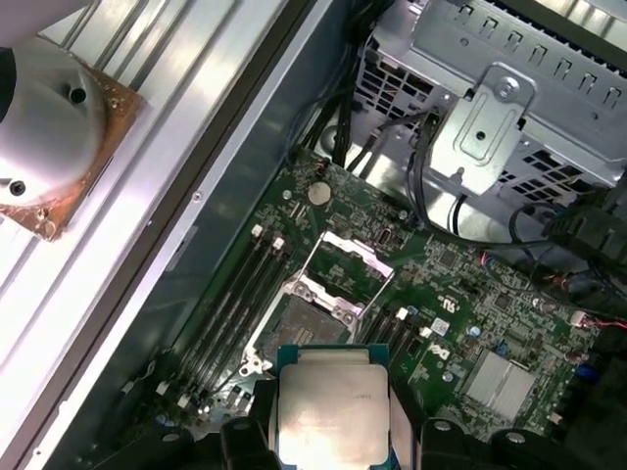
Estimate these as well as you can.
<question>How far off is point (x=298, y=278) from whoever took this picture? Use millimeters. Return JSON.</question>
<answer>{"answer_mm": 314}</answer>
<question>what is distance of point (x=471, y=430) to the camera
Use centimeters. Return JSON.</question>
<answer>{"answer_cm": 32.0}</answer>
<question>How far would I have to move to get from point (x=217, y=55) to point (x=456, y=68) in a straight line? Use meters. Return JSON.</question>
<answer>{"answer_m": 0.222}</answer>
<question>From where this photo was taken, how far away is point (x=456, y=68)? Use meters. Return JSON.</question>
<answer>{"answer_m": 0.259}</answer>
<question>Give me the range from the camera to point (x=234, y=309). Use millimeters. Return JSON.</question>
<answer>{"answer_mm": 327}</answer>
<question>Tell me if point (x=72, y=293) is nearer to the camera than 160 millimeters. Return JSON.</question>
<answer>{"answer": false}</answer>
